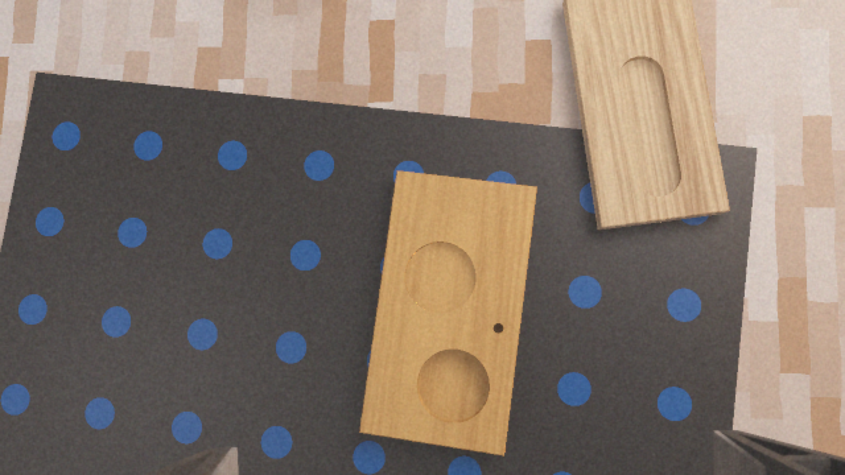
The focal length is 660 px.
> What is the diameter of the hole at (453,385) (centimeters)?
3.5
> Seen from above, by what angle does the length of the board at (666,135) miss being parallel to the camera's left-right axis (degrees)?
83
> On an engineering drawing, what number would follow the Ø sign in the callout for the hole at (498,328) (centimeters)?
0.5
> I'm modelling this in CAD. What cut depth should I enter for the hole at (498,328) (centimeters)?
0.9
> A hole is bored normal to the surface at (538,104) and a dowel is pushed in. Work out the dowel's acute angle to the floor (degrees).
90
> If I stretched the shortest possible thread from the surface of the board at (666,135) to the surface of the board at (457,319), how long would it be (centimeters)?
2.8
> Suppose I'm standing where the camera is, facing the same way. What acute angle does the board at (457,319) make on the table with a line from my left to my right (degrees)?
82
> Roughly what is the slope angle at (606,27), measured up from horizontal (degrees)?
0
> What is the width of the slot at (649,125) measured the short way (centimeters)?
2.2
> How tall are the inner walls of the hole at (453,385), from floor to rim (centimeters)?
0.9
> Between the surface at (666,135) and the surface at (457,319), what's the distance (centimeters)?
13.9
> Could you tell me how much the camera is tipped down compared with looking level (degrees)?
82
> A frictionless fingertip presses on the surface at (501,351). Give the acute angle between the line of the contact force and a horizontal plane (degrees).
90
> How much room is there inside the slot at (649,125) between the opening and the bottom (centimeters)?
0.5
